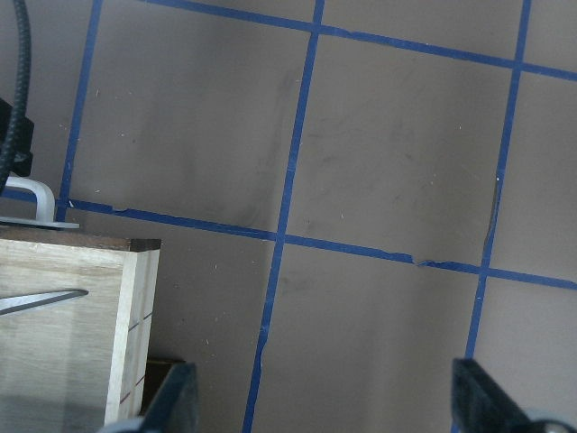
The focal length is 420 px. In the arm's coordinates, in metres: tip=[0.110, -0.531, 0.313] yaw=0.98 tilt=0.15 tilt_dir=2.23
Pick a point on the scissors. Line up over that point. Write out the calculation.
Scissors: at (13, 304)
Where the gripper would land: (290, 280)
Gap right in the image: about -0.237 m
Gap up in the image: about -0.001 m
Image right, in the arm's axes = (cos(yaw), sin(yaw)) = (cos(0.98), sin(0.98)) = (0.557, 0.830)
Image up, in the arm's axes = (-sin(yaw), cos(yaw)) = (-0.830, 0.557)
Move = gap right * image right + gap up * image up = -0.237 * (0.557, 0.830) + (-0.001) * (-0.830, 0.557) = (-0.131, -0.197) m
Goal = tip + move = (0.110, -0.531) + (-0.131, -0.197) = (-0.021, -0.728) m
Length of the move = sqrt((-0.131)^2 + (-0.197)^2) = 0.237 m
Lined up already (within 0.02 m)? 0.237 >= 0.02, so no
